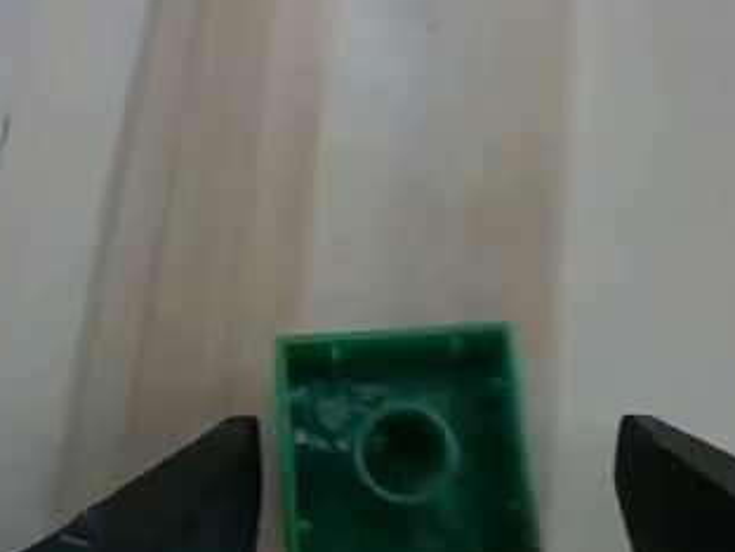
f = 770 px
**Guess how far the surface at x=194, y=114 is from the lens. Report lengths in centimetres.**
13.4 cm

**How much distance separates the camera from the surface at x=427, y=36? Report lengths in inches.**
5.6 in

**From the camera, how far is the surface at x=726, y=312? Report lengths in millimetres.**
130 mm

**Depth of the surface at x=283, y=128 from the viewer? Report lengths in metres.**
0.135 m

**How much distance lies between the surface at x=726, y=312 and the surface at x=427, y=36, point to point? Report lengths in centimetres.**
7.2 cm

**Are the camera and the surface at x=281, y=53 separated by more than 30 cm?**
No

